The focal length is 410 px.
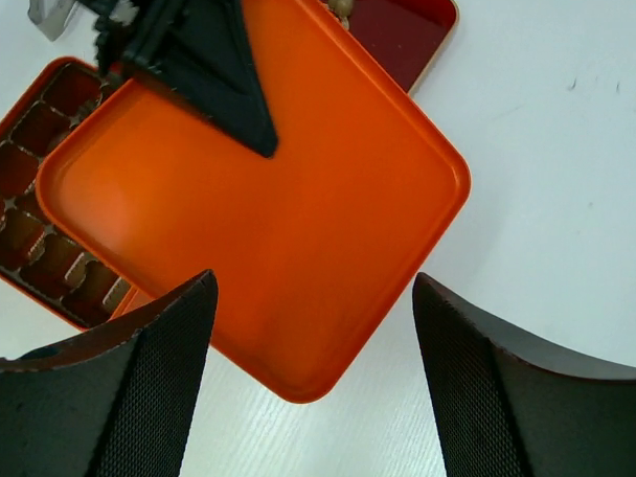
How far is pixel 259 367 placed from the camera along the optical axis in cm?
22.2

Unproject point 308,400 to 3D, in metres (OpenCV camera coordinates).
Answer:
(-0.005, 0.090, 0.227)

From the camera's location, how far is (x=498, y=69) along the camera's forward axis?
1.287ft

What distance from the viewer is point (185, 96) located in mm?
199

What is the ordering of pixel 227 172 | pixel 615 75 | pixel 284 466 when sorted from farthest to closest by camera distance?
pixel 615 75, pixel 284 466, pixel 227 172

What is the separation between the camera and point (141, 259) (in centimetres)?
20.1

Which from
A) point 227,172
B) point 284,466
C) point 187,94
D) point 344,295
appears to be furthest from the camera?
point 284,466

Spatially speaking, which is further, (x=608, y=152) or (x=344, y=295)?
(x=608, y=152)

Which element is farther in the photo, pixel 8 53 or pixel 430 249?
pixel 8 53

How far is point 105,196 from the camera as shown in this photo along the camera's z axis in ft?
0.65

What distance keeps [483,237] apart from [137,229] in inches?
10.92

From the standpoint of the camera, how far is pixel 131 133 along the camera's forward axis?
204 mm

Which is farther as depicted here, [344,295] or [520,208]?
[520,208]

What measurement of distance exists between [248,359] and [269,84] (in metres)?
0.15

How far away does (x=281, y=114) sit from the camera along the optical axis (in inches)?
9.20

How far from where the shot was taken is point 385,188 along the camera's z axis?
0.25 meters

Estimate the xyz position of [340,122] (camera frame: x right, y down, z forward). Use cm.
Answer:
(1.4, -7.0, 24.6)

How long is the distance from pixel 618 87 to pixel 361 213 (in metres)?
0.32

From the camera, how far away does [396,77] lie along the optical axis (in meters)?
0.39

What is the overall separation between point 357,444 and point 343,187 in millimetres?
205

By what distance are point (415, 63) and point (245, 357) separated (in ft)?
1.06

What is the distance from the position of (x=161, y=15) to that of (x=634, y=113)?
1.357ft

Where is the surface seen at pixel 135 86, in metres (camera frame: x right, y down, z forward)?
(-0.092, -0.077, 0.205)
